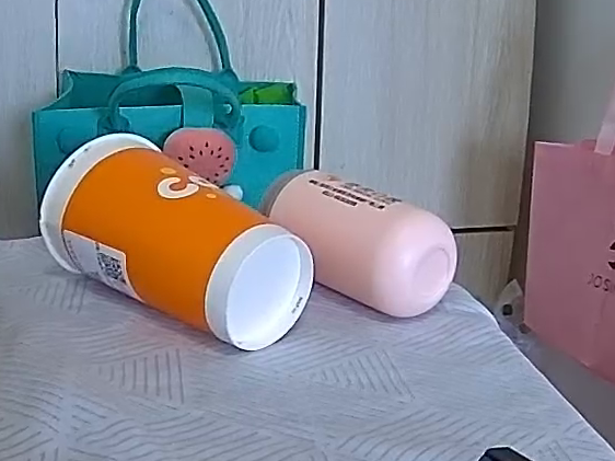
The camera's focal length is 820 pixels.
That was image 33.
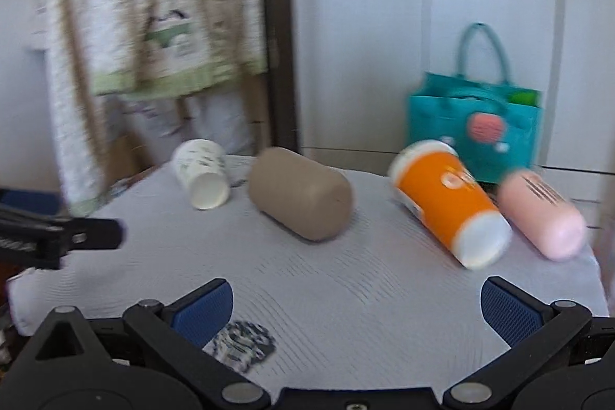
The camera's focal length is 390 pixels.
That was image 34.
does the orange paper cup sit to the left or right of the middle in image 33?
Left.
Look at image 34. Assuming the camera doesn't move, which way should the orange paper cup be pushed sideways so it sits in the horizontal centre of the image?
Left.
